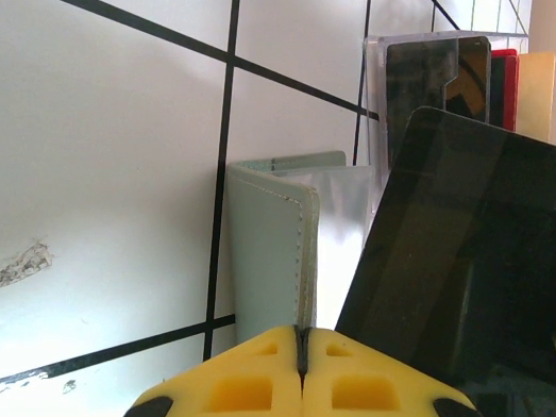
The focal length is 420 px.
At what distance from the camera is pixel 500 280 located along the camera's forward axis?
0.086 metres

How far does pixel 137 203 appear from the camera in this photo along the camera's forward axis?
13.2 centimetres

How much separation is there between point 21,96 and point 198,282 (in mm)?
82

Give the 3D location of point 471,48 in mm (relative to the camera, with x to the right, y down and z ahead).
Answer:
(104, -86, 218)

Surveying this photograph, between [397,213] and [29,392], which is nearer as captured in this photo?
[397,213]

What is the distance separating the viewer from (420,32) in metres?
0.287

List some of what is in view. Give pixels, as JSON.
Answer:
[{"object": "clear case", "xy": [426, 56]}]

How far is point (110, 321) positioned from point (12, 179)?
0.050 m

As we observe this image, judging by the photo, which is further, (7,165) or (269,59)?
(269,59)

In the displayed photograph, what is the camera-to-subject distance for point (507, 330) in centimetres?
8.8

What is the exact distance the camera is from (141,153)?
0.131 m

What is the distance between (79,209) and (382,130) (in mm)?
178

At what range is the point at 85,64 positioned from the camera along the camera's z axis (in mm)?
115

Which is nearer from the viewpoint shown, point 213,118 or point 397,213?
point 397,213

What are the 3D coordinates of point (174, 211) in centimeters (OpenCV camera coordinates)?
(-3.5, 0.1, 14.3)

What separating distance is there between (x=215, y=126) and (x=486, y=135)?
0.318 feet

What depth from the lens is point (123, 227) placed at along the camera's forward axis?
12.9 centimetres

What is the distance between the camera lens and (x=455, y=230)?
0.285 ft
